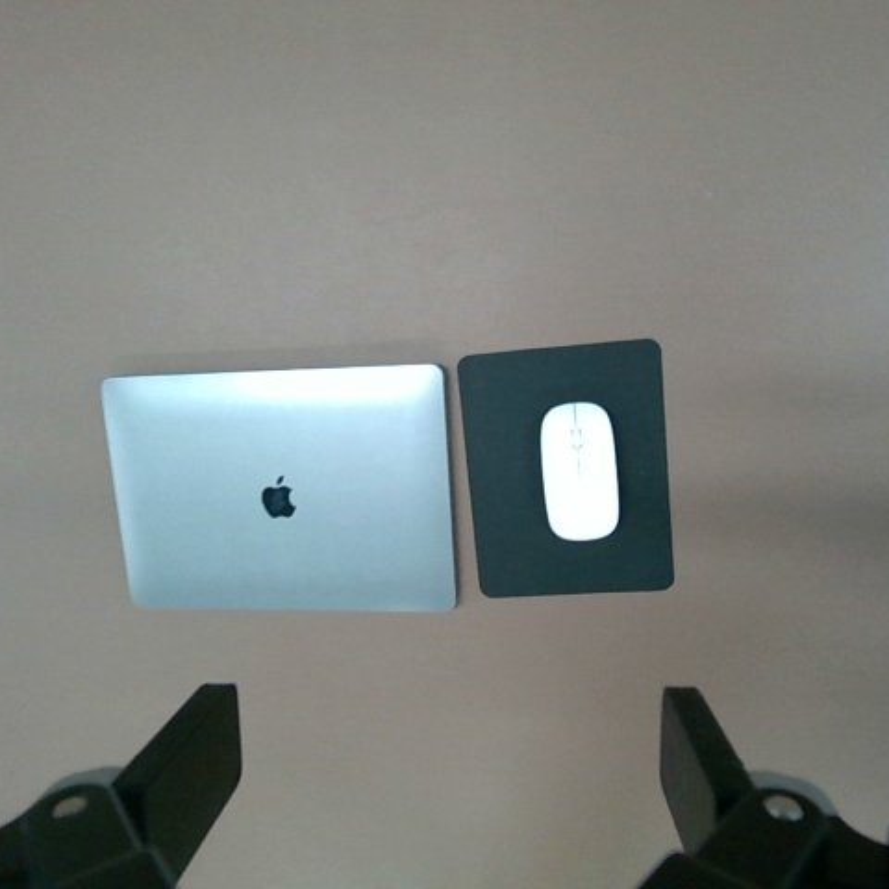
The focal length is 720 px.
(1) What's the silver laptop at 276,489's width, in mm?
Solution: 210 mm
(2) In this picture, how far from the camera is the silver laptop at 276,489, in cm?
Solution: 62.0 cm
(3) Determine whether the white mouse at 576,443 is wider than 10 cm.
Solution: nope
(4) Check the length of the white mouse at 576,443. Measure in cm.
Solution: 11.2 cm
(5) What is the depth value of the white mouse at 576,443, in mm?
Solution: 569 mm
